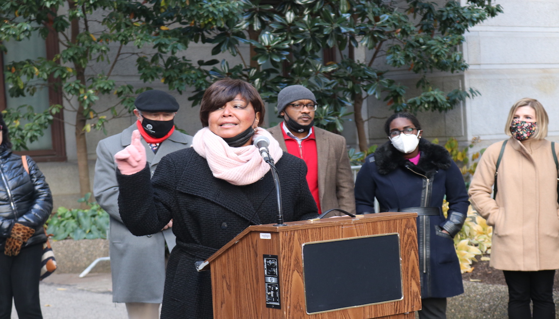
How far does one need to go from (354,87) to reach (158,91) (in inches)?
171

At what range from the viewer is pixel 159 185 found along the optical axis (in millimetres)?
2699

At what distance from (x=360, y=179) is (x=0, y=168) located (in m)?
2.73

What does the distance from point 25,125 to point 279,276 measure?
690 cm

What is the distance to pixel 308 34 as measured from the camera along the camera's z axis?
24.9 ft

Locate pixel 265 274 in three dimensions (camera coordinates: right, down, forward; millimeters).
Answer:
(-47, 381, 2051)

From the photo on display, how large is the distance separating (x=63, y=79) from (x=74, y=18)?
2.74 feet

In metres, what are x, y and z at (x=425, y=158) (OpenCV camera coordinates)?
(1.10, -0.01, 4.66)

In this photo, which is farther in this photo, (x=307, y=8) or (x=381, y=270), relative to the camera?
(x=307, y=8)

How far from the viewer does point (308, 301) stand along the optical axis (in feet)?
6.54

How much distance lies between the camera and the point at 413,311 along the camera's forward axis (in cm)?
224

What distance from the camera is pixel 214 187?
2.70m

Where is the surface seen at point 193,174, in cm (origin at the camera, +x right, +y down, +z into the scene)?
(-38, 6, 271)

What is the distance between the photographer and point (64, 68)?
26.3ft

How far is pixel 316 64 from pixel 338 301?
623 cm

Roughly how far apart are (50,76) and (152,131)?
5.72 m

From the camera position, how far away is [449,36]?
892 centimetres

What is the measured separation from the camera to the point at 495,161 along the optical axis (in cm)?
483

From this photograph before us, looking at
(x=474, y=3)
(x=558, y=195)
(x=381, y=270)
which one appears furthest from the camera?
(x=474, y=3)

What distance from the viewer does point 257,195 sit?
9.02 ft

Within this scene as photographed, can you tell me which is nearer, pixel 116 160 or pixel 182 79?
pixel 116 160

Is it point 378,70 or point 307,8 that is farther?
point 378,70

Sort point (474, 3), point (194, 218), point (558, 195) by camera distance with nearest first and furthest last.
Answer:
point (194, 218)
point (558, 195)
point (474, 3)
